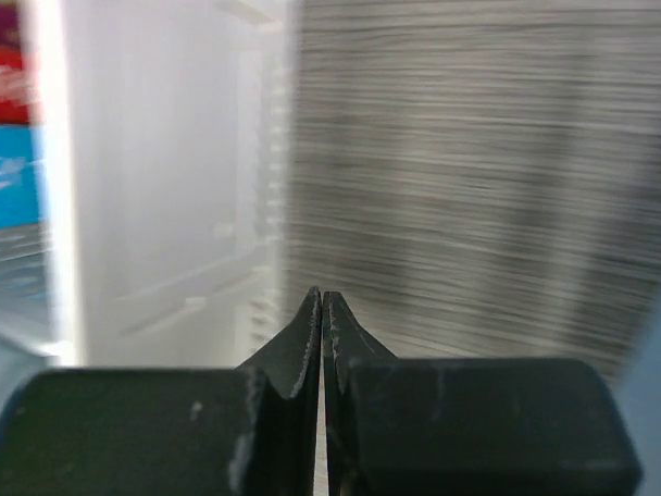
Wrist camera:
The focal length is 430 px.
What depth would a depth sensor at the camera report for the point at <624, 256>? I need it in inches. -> 5 inches
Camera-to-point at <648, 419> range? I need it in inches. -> 5 inches
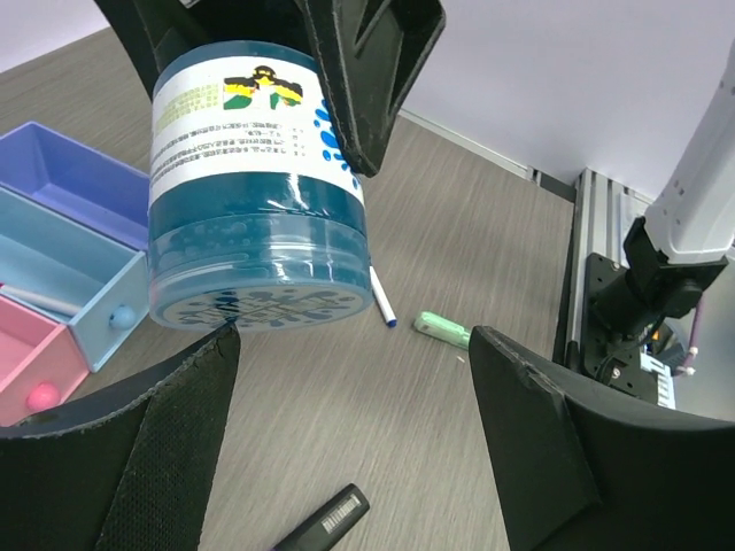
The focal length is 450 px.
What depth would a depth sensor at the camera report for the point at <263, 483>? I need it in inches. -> 13 inches
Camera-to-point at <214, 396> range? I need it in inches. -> 5 inches
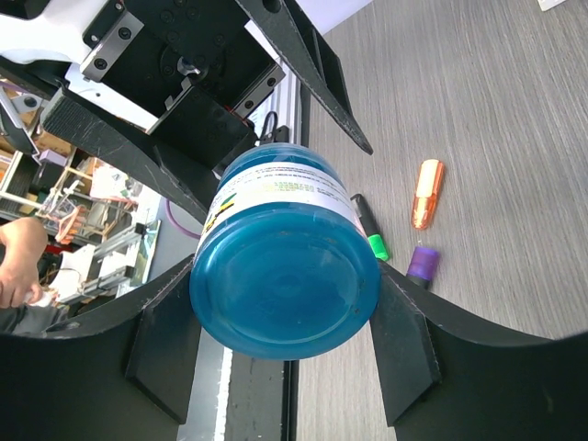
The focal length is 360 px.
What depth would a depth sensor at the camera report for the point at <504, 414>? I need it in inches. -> 2 inches
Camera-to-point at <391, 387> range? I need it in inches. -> 4 inches
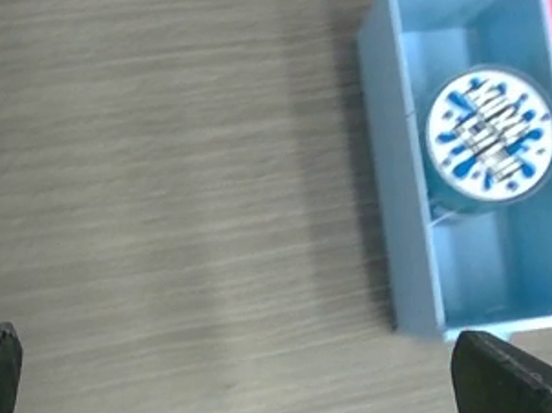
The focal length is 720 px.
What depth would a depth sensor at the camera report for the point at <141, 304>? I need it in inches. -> 14 inches
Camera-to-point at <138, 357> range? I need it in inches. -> 14 inches
